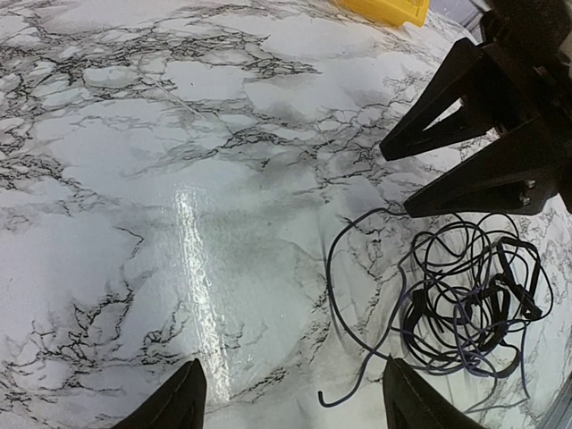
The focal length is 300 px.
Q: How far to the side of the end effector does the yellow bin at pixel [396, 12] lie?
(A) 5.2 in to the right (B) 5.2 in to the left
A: (A) 5.2 in to the right
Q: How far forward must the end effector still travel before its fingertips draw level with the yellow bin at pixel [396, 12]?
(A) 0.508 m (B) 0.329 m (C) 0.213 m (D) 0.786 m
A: (B) 0.329 m
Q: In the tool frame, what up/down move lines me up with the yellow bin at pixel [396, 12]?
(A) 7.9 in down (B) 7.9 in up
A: (B) 7.9 in up
